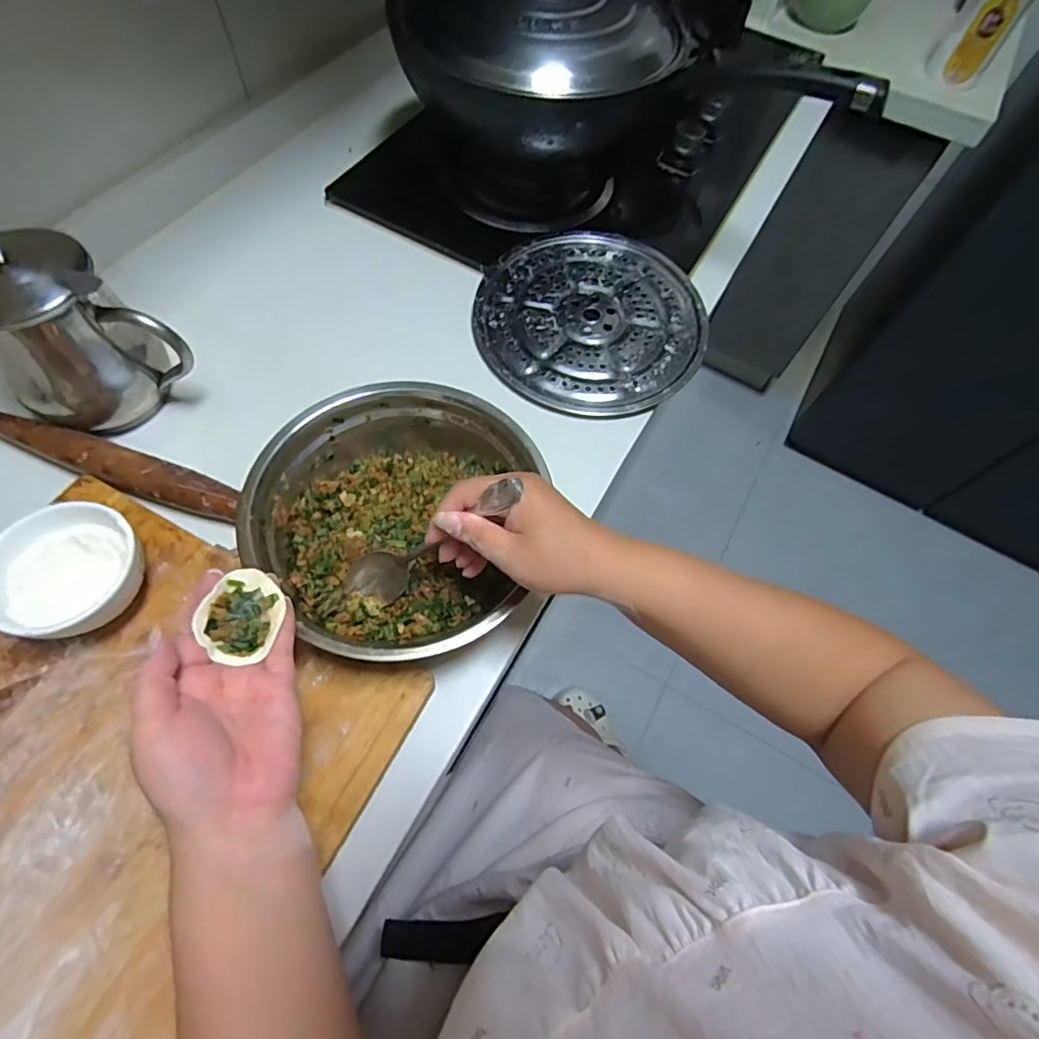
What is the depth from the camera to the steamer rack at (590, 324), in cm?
61.0
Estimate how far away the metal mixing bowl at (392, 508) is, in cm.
44.8
